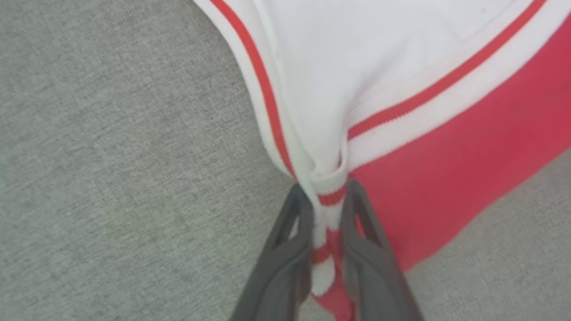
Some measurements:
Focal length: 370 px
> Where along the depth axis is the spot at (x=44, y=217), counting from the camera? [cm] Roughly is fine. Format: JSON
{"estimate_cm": 16}
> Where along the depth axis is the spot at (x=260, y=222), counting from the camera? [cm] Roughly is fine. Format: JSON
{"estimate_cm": 16}
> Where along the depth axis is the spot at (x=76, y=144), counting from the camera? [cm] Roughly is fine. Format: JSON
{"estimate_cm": 16}
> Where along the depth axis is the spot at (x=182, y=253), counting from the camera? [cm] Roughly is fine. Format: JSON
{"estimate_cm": 16}
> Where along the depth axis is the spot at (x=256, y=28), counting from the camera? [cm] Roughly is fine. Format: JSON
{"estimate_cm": 14}
